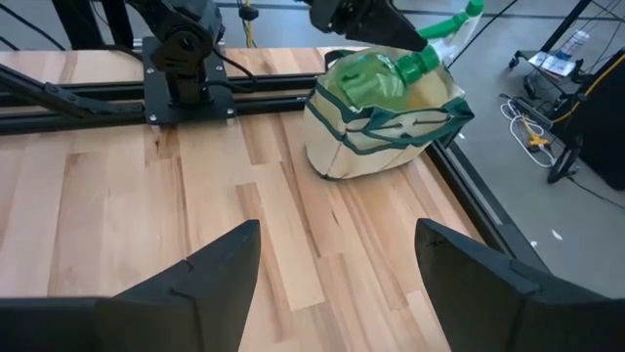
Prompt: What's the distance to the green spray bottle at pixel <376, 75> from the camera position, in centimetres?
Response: 37.6 centimetres

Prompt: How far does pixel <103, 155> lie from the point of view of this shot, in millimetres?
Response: 417 millimetres

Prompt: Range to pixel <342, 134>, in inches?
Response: 14.5 inches

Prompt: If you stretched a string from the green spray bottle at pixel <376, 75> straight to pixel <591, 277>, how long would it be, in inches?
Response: 70.7 inches

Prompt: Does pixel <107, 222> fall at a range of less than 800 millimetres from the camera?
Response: Yes

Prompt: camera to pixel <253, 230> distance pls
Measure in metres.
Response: 0.094 metres

